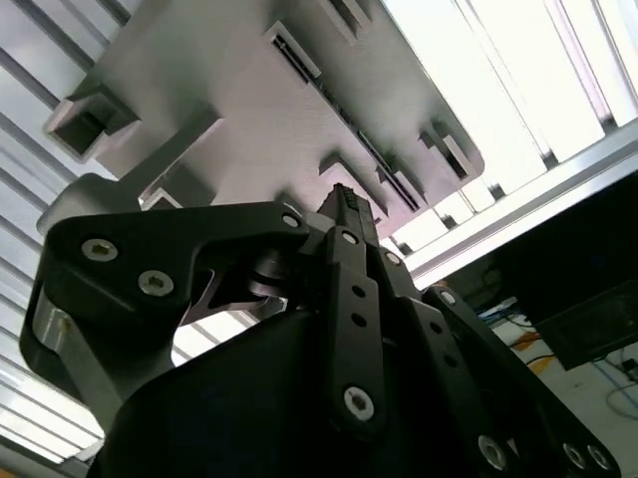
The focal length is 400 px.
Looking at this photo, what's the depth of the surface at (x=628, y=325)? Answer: I'd estimate 919 millimetres.
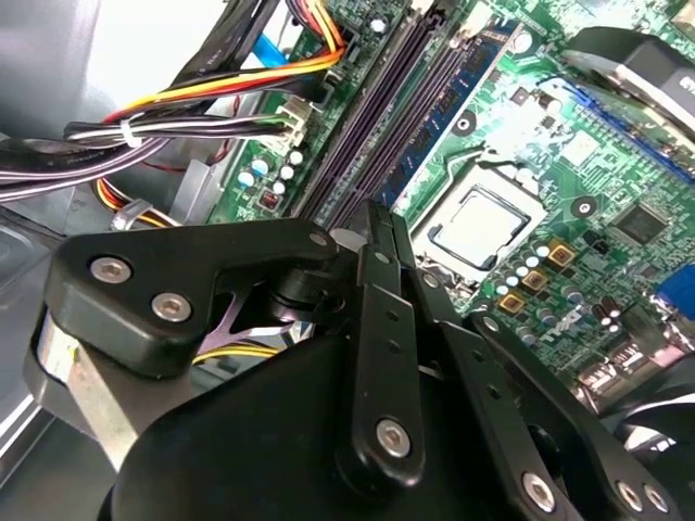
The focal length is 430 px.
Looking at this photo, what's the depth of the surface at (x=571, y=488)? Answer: I'd estimate 87 millimetres.
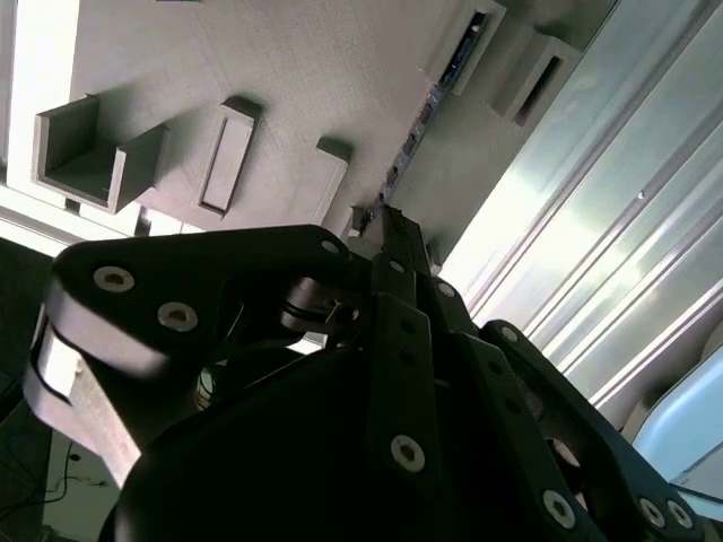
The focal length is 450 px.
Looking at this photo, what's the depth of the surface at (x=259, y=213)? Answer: I'd estimate 241 millimetres.
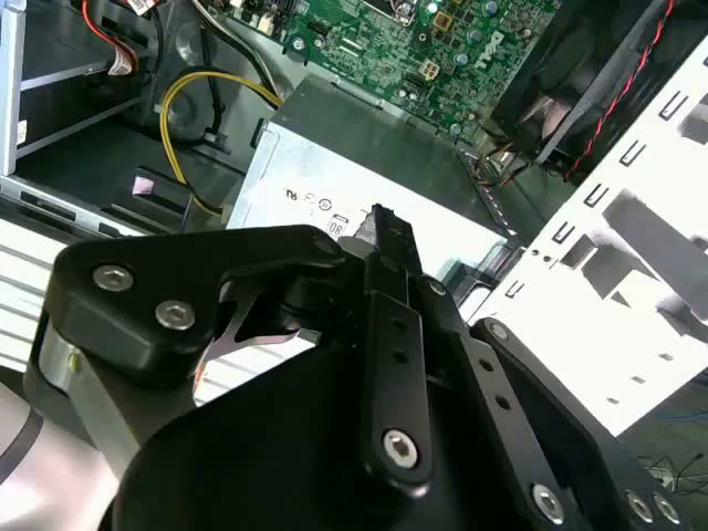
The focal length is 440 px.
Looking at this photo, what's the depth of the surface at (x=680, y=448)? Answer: I'd estimate 1818 millimetres.
